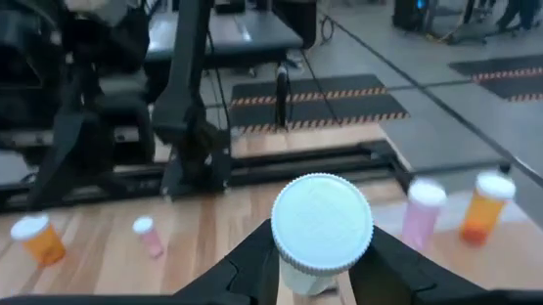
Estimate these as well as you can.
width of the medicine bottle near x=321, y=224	2.7 centimetres
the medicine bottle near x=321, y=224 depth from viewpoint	8.4 centimetres
